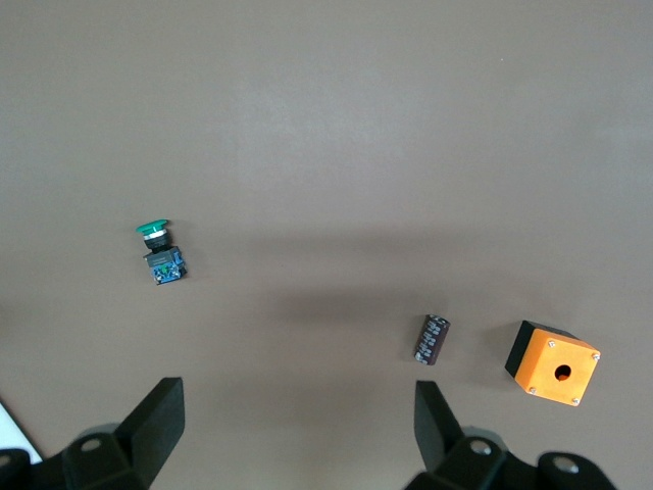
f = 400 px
Imagine someone sliding the orange box at pixel (552, 364) over to the dark capacitor. Right or left, in the image? Format: JSON

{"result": "left"}

Is the width of the dark capacitor greater than 2 in? Format: JSON

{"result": false}

